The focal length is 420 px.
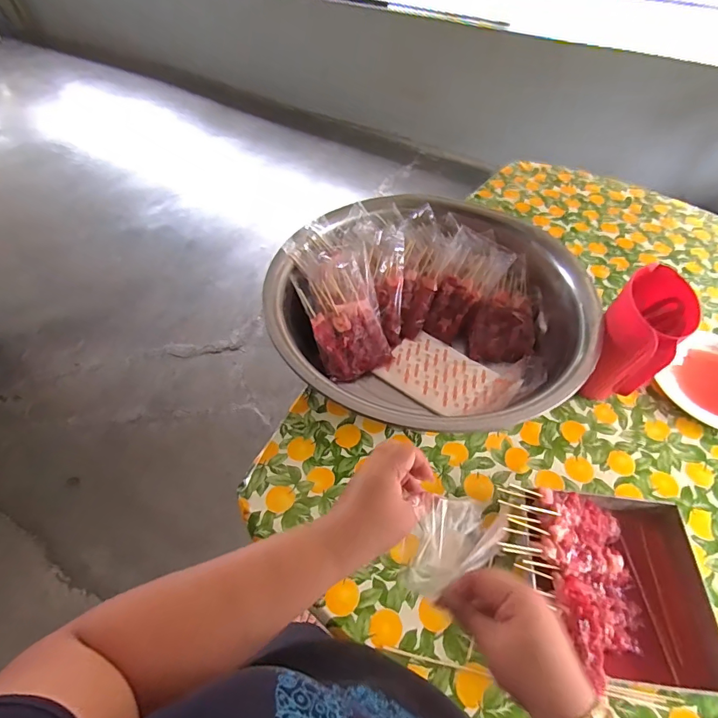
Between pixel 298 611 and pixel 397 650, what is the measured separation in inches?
11.42

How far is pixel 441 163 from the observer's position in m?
2.484

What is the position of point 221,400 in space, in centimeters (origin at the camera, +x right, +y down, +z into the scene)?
(-52.4, 16.0, 161.7)

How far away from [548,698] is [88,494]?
151.5 cm

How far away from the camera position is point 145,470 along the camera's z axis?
4.827 feet

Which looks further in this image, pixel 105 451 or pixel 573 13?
pixel 573 13

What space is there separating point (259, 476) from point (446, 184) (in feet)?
7.673

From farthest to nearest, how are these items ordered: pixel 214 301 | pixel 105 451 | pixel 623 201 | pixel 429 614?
1. pixel 214 301
2. pixel 105 451
3. pixel 623 201
4. pixel 429 614

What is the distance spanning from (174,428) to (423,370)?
3.618ft

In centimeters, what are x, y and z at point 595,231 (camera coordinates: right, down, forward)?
(63.4, -34.1, 113.2)

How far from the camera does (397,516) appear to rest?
0.400 m

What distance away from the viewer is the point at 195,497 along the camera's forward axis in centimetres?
144.8

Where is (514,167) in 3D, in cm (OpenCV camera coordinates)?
(48.6, -59.7, 132.2)

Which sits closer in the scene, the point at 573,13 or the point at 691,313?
the point at 691,313

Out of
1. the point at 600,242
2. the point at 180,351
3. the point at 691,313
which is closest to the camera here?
the point at 691,313

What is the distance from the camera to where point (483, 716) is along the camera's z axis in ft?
1.721

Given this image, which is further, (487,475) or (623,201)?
(623,201)

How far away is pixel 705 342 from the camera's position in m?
0.883

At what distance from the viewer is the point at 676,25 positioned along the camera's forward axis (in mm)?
1888

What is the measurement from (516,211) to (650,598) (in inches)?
37.37

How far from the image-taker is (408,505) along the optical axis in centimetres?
40.6

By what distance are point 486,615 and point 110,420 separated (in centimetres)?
155.1

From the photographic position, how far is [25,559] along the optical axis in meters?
1.279
